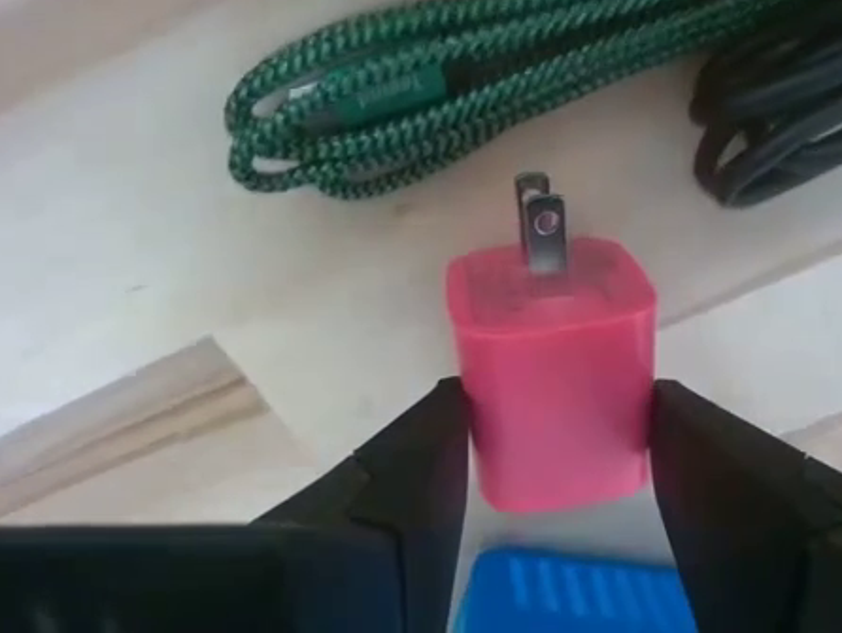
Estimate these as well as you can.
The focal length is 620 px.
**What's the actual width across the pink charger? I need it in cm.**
3.0 centimetres

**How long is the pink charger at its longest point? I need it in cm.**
5.6 centimetres

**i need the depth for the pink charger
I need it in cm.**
9.6 centimetres

